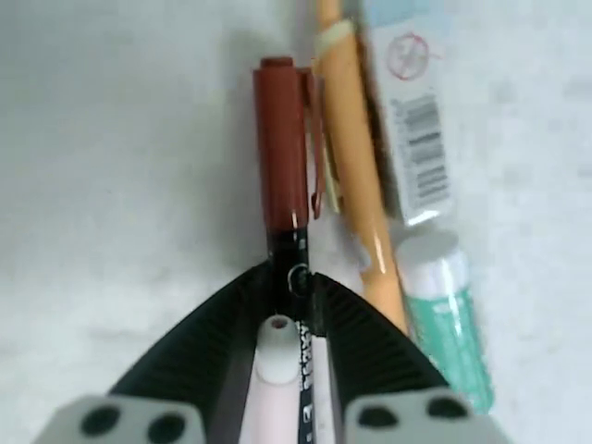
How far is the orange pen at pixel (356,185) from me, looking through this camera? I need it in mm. about 112 mm
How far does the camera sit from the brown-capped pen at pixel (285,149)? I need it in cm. about 10.8 cm
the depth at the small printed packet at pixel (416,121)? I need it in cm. about 10.8 cm
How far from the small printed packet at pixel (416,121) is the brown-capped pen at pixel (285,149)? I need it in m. about 0.035 m
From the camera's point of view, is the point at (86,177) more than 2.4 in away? yes
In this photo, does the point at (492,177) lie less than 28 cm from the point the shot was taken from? yes
